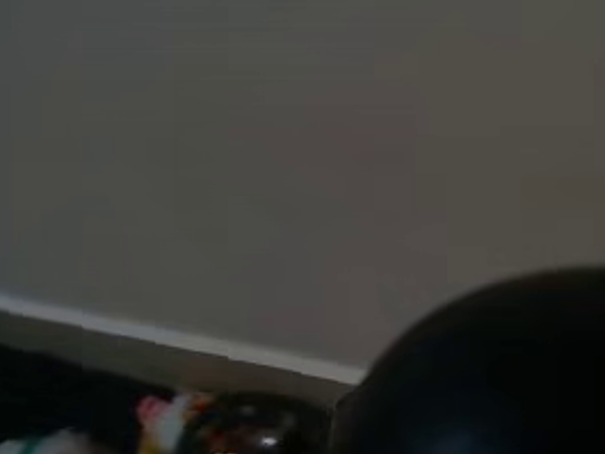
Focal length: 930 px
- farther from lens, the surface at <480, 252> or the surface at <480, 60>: the surface at <480, 252>
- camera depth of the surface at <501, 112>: 41.8cm
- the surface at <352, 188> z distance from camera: 49.4cm
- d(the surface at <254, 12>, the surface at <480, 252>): 17.5cm
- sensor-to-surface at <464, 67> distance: 40.6cm
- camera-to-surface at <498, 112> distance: 41.8cm
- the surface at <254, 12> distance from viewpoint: 43.1cm
